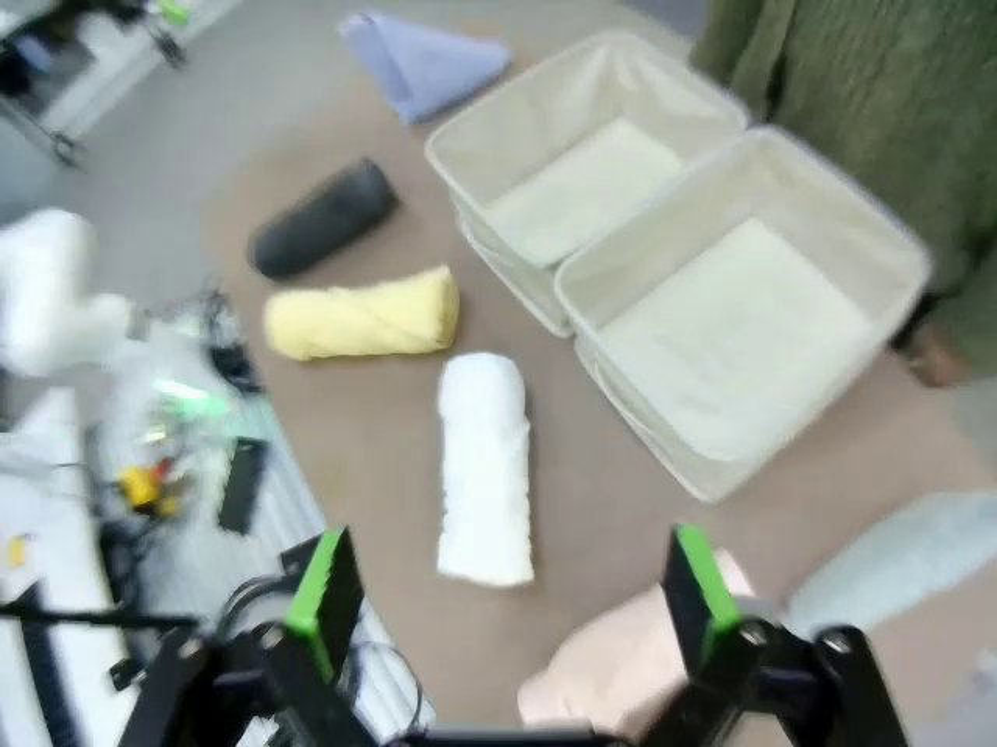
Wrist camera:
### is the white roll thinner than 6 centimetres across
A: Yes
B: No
B: No

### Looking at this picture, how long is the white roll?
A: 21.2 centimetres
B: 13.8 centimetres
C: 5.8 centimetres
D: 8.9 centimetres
A: 21.2 centimetres

